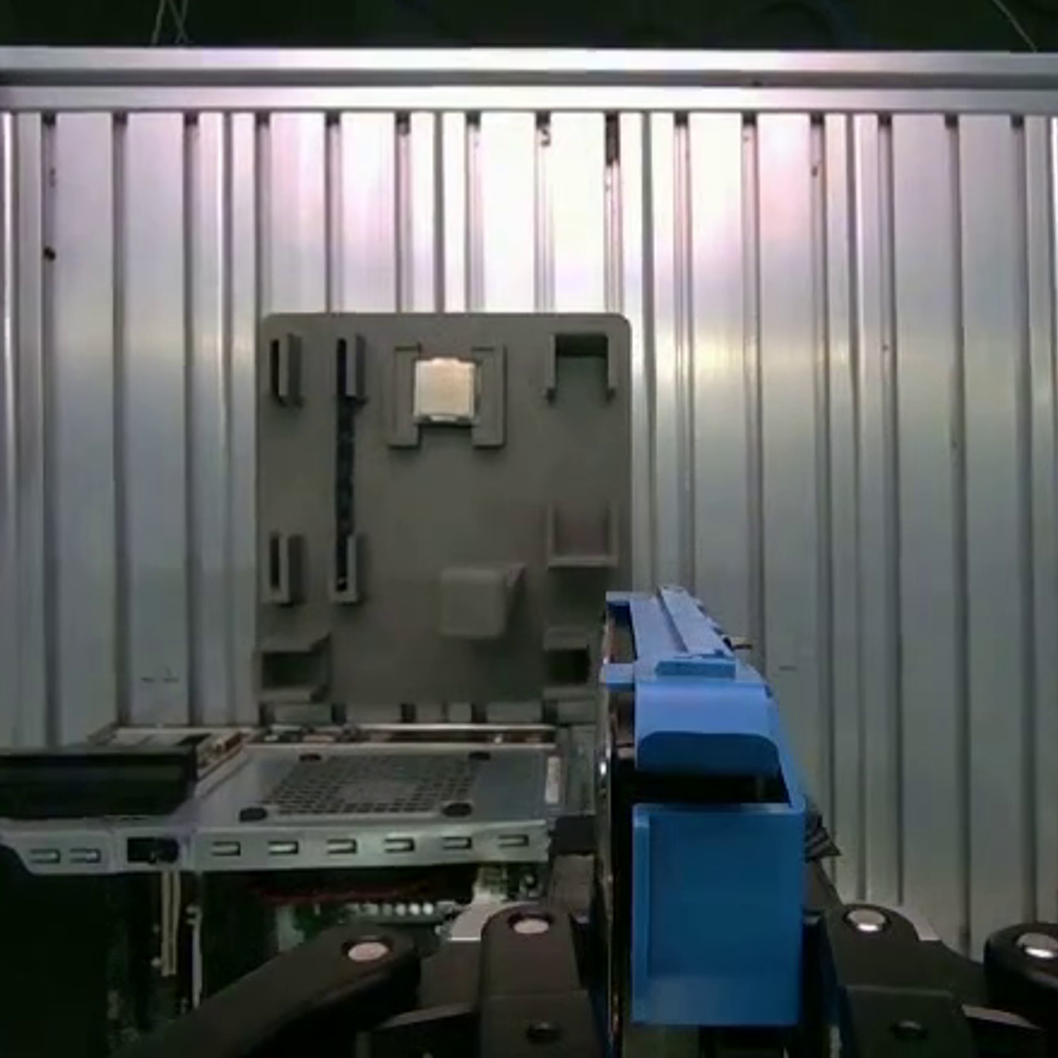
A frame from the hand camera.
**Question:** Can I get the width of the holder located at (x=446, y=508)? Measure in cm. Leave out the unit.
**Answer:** 20.7

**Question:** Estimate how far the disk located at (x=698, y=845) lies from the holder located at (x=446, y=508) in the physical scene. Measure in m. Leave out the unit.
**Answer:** 0.433

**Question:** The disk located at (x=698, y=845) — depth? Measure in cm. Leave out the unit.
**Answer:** 11.6

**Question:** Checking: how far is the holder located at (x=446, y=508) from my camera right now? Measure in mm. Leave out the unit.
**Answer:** 534

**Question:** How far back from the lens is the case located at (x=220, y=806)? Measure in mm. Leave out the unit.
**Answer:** 389

